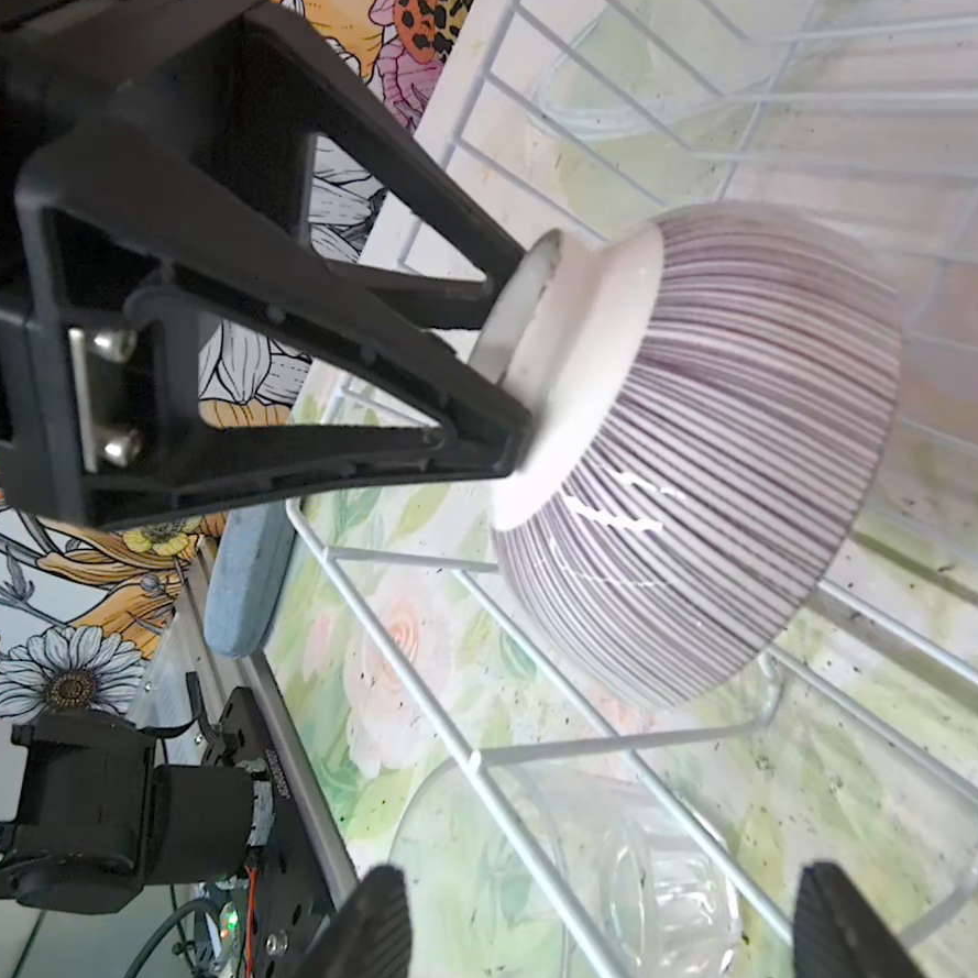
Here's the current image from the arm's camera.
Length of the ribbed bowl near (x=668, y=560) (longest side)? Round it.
close to 9 cm
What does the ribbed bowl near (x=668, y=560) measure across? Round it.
Somewhere near 4 cm.
